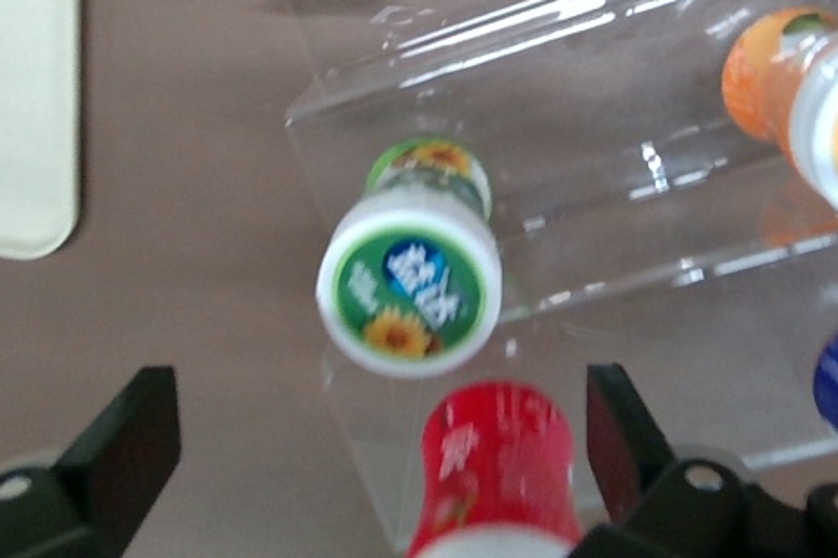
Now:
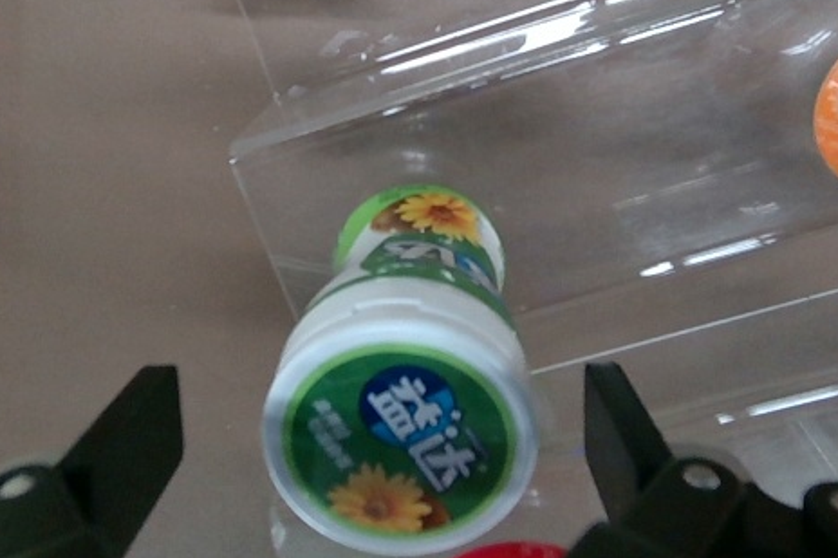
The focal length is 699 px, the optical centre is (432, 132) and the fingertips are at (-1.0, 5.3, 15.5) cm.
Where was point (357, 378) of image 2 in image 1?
[381, 248]
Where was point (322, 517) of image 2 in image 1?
[359, 346]
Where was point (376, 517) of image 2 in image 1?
[395, 345]
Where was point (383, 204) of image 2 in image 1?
[401, 151]
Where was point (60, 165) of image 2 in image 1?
[145, 137]
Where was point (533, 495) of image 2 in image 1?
[509, 349]
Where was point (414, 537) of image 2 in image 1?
[420, 360]
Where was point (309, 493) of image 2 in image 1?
[351, 330]
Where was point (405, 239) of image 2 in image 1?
[415, 170]
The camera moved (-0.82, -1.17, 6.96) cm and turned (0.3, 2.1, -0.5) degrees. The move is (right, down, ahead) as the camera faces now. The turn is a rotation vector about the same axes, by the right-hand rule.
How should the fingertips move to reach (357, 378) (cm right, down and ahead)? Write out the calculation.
Match in image 1: (381, 248)
Lens distortion: small
Corrected for the turn = (381, 248) rotated by (-0.3, -2.1, 0.5) degrees = (354, 252)
Shift in y = 252 − 378 = -126 px
Pixels from centre = 252 − 132 = 120 px
Depth = (focal length × move down − pixels from centre × move ahead) ÷ shift = (699 × (-1.17) − 120 × 6.96) ÷ (-126) = (-817.83 − 835.2) ÷ (-126) = -1653.03 ÷ (-126) = 13.1 cm
Right of the camera = (x − centre x) × depth ÷ focal length = (357 − 432) × 13.1 ÷ 699 = -1.4 cm
Down from the camera = (y − centre y) × depth ÷ focal length = (378 − 132) × 13.1 ÷ 699 = 4.6 cm
From the fingertips = (right, down, depth) − fingertips = (-1.4, 4.6, 13.1) − (-1.0, 5.3, 15.5) = (-0.4, -0.7, -2.4) cm
Between the fingers? maybe
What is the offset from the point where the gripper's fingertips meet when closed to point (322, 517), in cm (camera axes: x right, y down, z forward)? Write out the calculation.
Match in image 1: (359, 346)
Lens distortion: small
Corrected for the turn = (359, 346) rotated by (-0.3, -2.1, 0.5) degrees = (331, 350)
Shift in y = 350 − 517 = -167 px
Pixels from centre = 350 − 132 = 218 px
Depth = (focal length × move down − pixels from centre × move ahead) ÷ shift = (699 × (-1.17) − 218 × 6.96) ÷ (-167) = (-817.83 − 1517.28) ÷ (-167) = -2335.11 ÷ (-167) = 14.0 cm
Right of the camera = (x − centre x) × depth ÷ focal length = (322 − 432) × 14.0 ÷ 699 = -2.2 cm
Down from the camera = (y − centre y) × depth ÷ focal length = (517 − 132) × 14.0 ÷ 699 = 7.7 cm
From the fingertips = (right, down, depth) − fingertips = (-2.2, 7.7, 14.0) − (-1.0, 5.3, 15.5) = (-1.2, 2.4, -1.5) cm
Between the fingers? no
